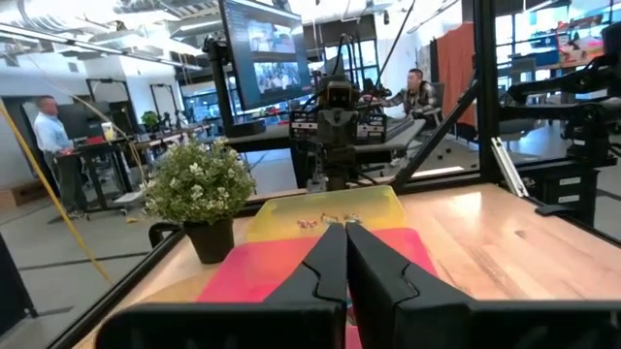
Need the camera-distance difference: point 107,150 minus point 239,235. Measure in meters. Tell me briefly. Point 107,150 sits deeper in the scene than point 239,235, by 2.9 metres.
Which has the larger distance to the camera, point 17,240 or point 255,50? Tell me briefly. As for point 17,240 and point 255,50, the farther away is point 17,240.
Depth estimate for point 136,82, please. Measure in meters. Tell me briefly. In this image, the depth of point 136,82 is roughly 4.8 metres.
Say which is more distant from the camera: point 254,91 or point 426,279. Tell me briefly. For point 254,91 versus point 426,279, the deeper object is point 254,91.
